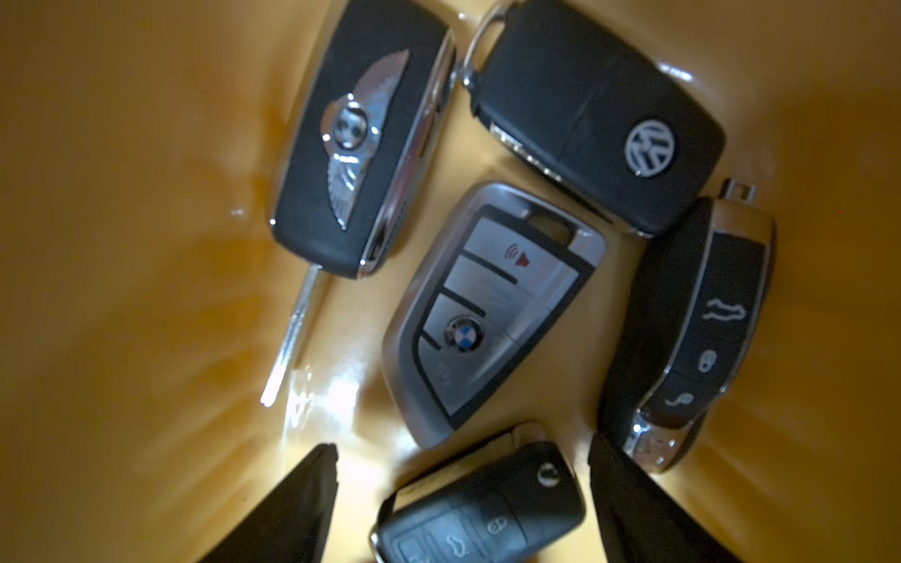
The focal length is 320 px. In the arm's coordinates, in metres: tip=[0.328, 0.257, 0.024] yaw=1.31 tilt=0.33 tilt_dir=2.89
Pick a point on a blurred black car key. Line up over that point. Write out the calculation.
Blurred black car key: at (482, 507)
Spot straight below the gripper: (458, 435)
Offset right in the image ≈ 0.006 m
Offset up in the image ≈ -0.012 m
Image right, in the arm's axes = (cos(yaw), sin(yaw)) = (cos(1.31), sin(1.31)) = (0.258, 0.966)
Image up, in the arm's axes = (-sin(yaw), cos(yaw)) = (-0.966, 0.258)
Move = offset right × image right + offset up × image up = 0.006 × (0.258, 0.966) + (-0.012) × (-0.966, 0.258) = (0.013, 0.003) m
New position = tip + move = (0.328, 0.257) + (0.013, 0.003) = (0.341, 0.260) m
Distance to move = √(0.013² + 0.003²) = 0.013 m
Lined up before moving (within 0.02 m)? 0.013 < 0.02, so yes
